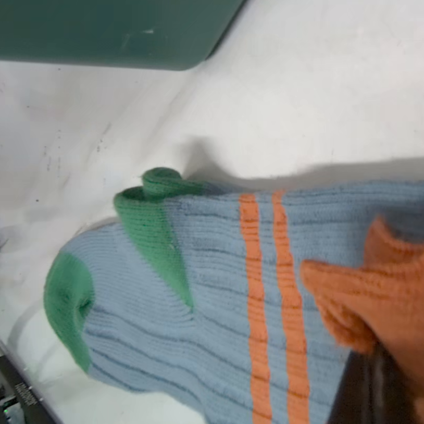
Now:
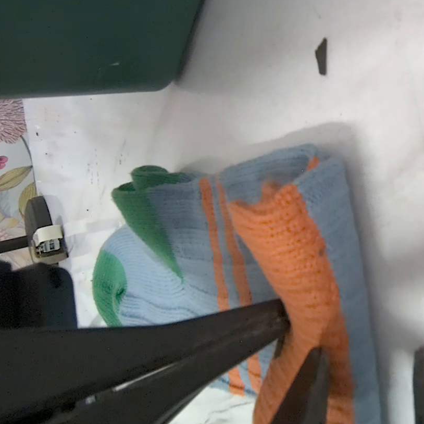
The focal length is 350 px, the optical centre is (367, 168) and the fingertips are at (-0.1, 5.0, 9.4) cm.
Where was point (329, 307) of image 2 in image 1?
out of view
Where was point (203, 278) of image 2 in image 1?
[229, 312]
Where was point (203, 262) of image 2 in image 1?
[230, 293]
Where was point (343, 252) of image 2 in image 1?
out of view
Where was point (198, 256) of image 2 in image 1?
[223, 285]
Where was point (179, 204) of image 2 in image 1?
[205, 222]
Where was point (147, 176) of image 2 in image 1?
[164, 183]
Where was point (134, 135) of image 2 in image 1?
[125, 120]
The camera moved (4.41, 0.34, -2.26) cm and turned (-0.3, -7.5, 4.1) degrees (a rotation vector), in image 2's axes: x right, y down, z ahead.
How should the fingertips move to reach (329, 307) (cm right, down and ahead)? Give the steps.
In image 1: out of view, so can't triangulate
Estimated depth ~ 9.5 cm
Right of the camera ~ -1.0 cm
Down from the camera ~ 3.6 cm
Offset = (right, down, depth) - fingertips = (-1.0, 3.6, 9.5) - (-0.1, 5.0, 9.4) = (-0.9, -1.4, 0.1) cm
Would closing now pinch that exact spot? maybe
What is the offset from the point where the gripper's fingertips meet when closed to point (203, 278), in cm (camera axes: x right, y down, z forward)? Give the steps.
In image 1: (229, 312)
Lens distortion: small
Corrected for the turn = (229, 312) rotated by (0.3, 7.5, -4.1) degrees = (290, 312)
Shift in x = 290 - 203 = 87 px
Pixels from centre = 290 - 367 = -77 px
Depth = (focal length * move right - pixels from centre * move ahead) / shift = (350 * 4.41 - (-77) * (-2.26)) / 87 = (1543.5 - 174.02) / 87 = 1369.48 / 87 = 15.7 cm
Right of the camera ~ -7.4 cm
Down from the camera ~ 4.6 cm
Offset = (right, down, depth) - fingertips = (-7.4, 4.6, 15.7) - (-0.1, 5.0, 9.4) = (-7.3, -0.4, 6.3) cm
Would closing now pinch that exact spot? no
